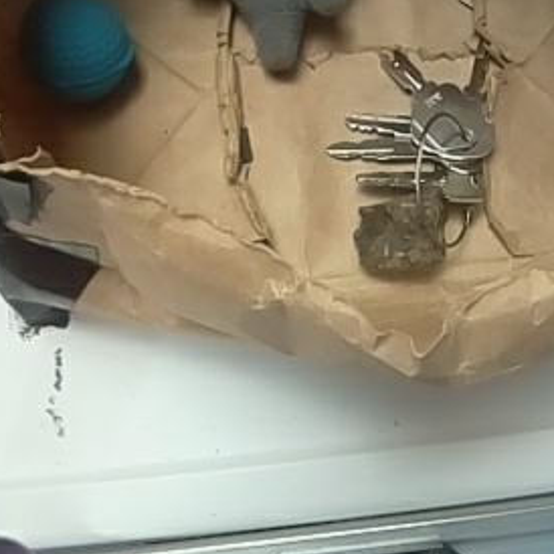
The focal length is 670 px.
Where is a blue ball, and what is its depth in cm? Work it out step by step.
Location: (79, 45)
Endpoints: (23, 45), (134, 45)
Span in pixels = 134 - 23 = 111 px
Real span ≈ 4.0 cm
Distance = focal length * real span / span in pixels = 670 * 4.0 / 111 = 24.1 cm
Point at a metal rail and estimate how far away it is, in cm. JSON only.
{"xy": [476, 548], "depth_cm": 26.7}
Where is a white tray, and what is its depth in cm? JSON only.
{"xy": [334, 437], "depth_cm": 27.1}
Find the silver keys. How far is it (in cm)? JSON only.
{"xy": [415, 138], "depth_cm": 26.5}
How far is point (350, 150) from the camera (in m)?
0.269
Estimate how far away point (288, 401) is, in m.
0.271
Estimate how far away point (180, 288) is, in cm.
16.1
